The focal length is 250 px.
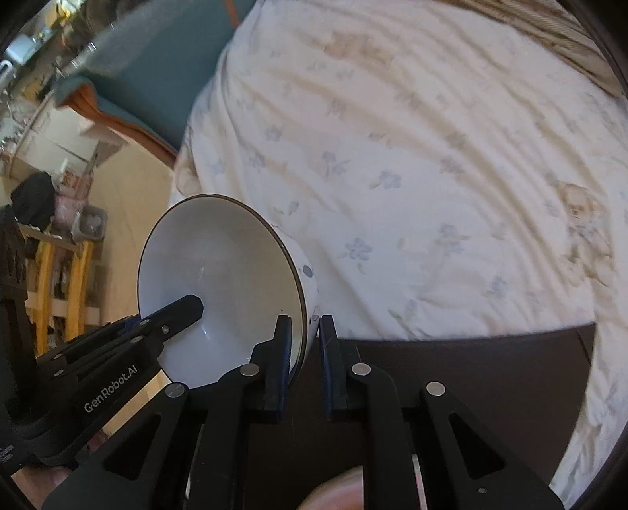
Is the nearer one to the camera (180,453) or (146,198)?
(180,453)

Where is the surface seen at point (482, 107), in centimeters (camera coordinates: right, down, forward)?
(21.2, -18.5, 21.0)

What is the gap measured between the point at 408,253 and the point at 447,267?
0.04 meters

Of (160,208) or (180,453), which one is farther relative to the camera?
(160,208)

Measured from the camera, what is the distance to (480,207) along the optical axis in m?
0.20

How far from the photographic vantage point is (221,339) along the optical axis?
0.434 feet

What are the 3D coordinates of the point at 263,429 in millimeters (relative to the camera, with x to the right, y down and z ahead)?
(-48, 170, 191)

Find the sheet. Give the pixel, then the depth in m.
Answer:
(393, 175), 0.223 m

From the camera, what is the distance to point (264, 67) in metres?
0.29

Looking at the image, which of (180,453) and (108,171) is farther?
(108,171)

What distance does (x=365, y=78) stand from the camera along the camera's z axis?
250mm

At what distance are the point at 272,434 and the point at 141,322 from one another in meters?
0.17

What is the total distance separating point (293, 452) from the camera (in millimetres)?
179

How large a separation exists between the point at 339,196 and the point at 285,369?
18.1 centimetres

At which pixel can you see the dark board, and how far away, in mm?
[452,354], 174 mm

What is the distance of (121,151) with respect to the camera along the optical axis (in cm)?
122.6

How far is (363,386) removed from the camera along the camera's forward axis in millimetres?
67

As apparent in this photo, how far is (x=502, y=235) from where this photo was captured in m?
0.18

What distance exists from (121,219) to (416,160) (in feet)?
4.56
